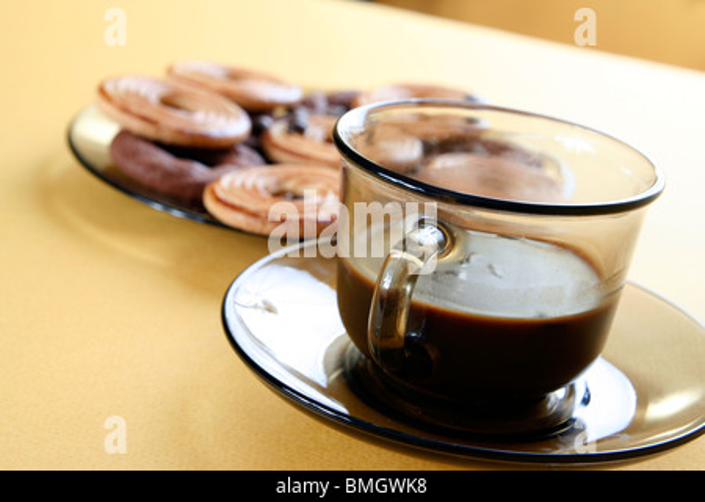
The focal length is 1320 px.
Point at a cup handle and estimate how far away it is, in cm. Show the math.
Location: (400, 298)
Opposite edges: (387, 371), (420, 220)
Apparent size = √((420 − 387)² + (371 − 220)²) = 155 px
Actual size ≈ 3.9 cm
Distance from the camera = focal length × actual size / apparent size = 1320 × 3.9 / 155 = 33.2 cm
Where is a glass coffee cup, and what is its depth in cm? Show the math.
Location: (481, 259)
Opposite edges: (469, 429), (494, 109)
Apparent size = √((494 − 469)² + (429 − 109)²) = 321 px
Actual size ≈ 8.4 cm
Distance from the camera = focal length × actual size / apparent size = 1320 × 8.4 / 321 = 34.5 cm
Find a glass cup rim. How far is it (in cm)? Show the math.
Location: (486, 200)
Opposite edges: (332, 134), (655, 196)
Apparent size = √((655 − 332)² + (196 − 134)²) = 329 px
Actual size ≈ 8.4 cm
Distance from the camera = focal length × actual size / apparent size = 1320 × 8.4 / 329 = 33.7 cm
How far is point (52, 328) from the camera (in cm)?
39.9
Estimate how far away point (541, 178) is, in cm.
41.8
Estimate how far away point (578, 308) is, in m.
0.342
